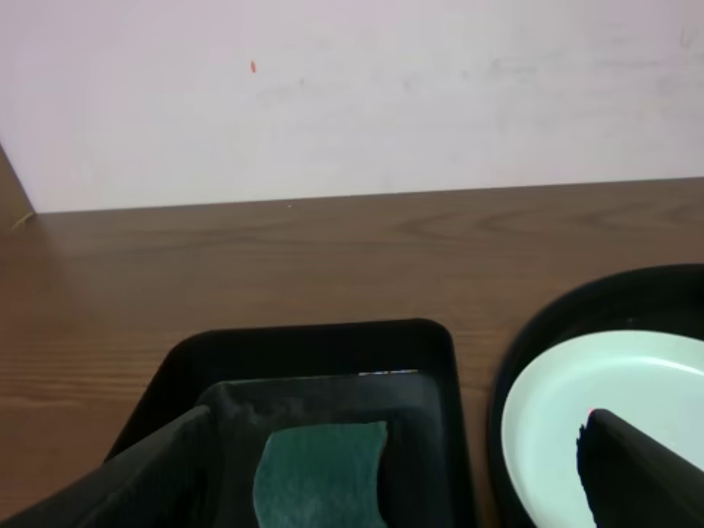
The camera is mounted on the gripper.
The estimated depth of the spot at pixel (x=370, y=305) from the camera is 16 inches.
The estimated depth of the spot at pixel (x=514, y=427) from the camera is 10 inches.
The estimated depth of the spot at pixel (x=606, y=313) from the camera is 14 inches.
The estimated depth of the spot at pixel (x=342, y=179) from the camera is 24 inches.
The estimated depth of the spot at pixel (x=299, y=304) from the camera is 17 inches.
The estimated depth of the spot at pixel (x=621, y=387) from the camera is 11 inches.
